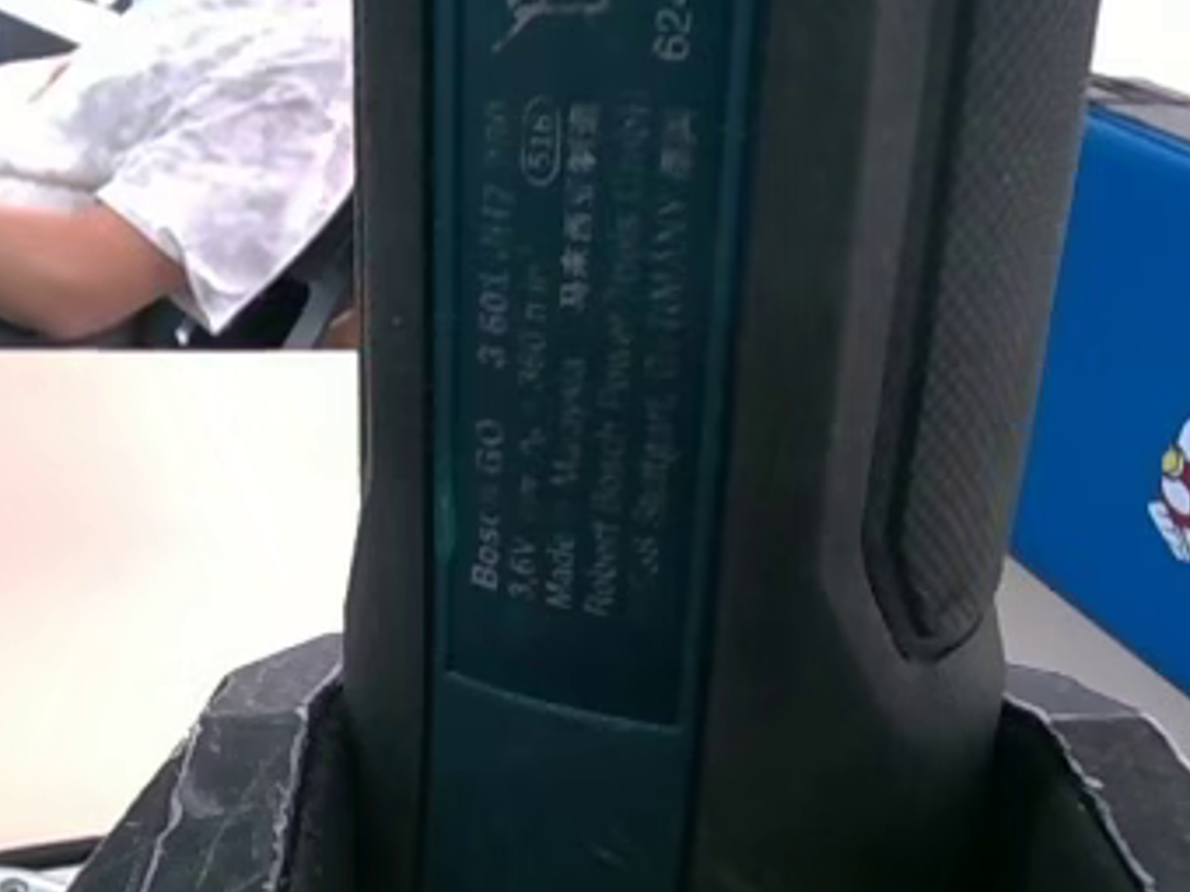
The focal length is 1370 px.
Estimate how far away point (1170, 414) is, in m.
0.532
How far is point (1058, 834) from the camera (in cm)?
7.0
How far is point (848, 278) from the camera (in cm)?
5.8
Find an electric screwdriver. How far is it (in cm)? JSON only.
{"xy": [722, 134], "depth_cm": 5.7}
